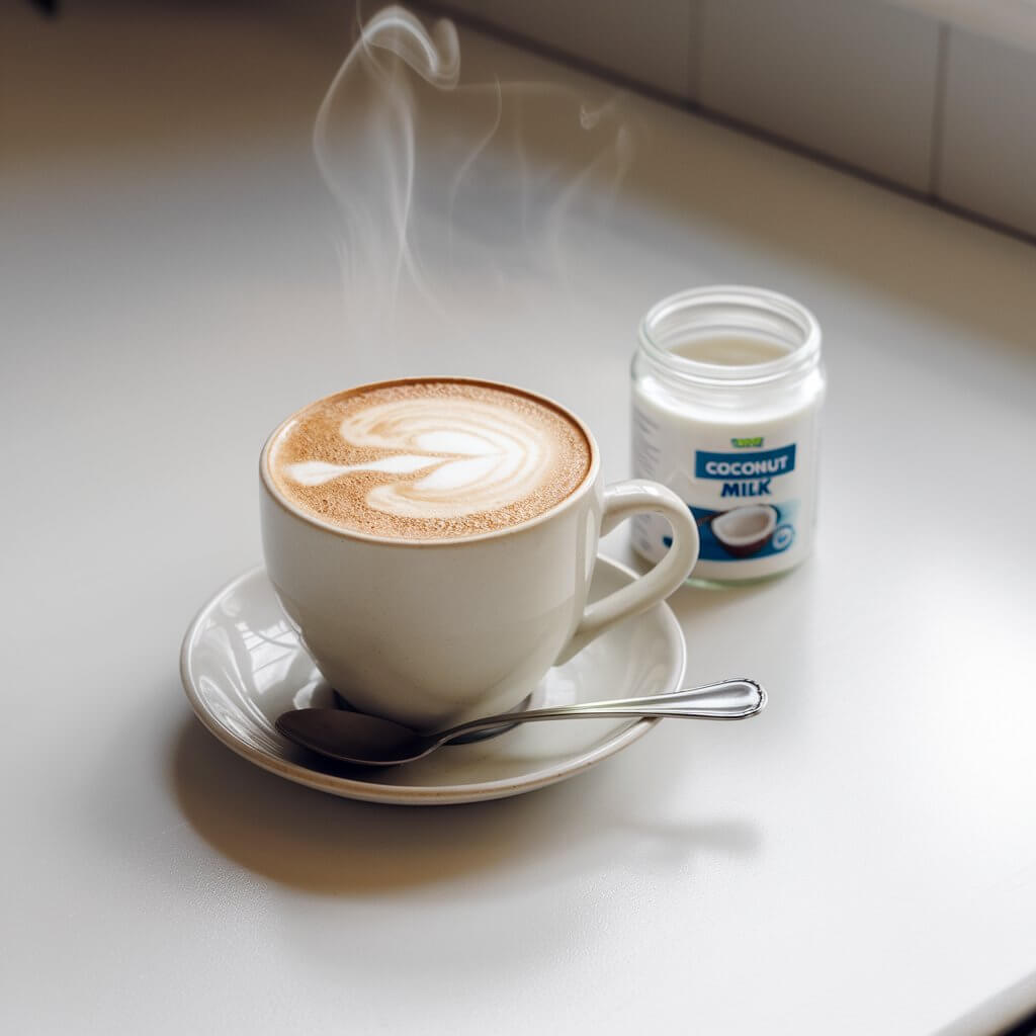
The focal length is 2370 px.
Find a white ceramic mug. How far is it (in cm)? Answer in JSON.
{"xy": [459, 598], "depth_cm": 66.8}
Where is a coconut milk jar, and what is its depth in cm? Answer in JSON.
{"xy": [730, 427], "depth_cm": 76.4}
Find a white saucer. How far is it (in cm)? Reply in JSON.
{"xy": [504, 766], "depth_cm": 69.2}
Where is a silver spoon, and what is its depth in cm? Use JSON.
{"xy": [414, 746], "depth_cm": 68.9}
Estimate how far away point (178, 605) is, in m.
0.79
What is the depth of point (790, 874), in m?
0.66
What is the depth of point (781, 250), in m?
1.03
